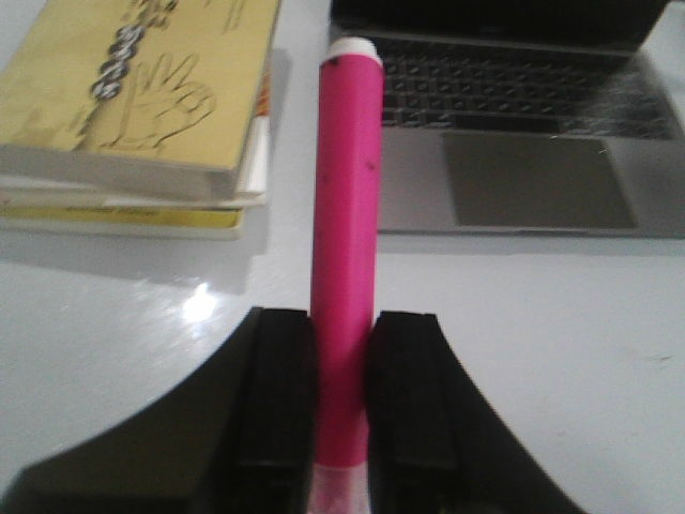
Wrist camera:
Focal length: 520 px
From the camera, how far is the spot at pixel x=121, y=251?

~325 millimetres

How far do you reckon the spot at pixel x=649, y=210 is from the spot at pixel x=658, y=424?

~158 millimetres

Report the depth value at the spot at pixel x=538, y=267.

~361 millimetres

What's the depth of the spot at pixel x=192, y=458 in this frame?

~66 millimetres

Looking at this photo, what's the depth of the spot at pixel x=17, y=288?

~303 millimetres

Which is closer to the camera if you compare the spot at pixel x=649, y=210 and the spot at pixel x=645, y=361?

the spot at pixel x=645, y=361

Estimate the distance from the camera to the spot at pixel x=658, y=424.

~312 millimetres

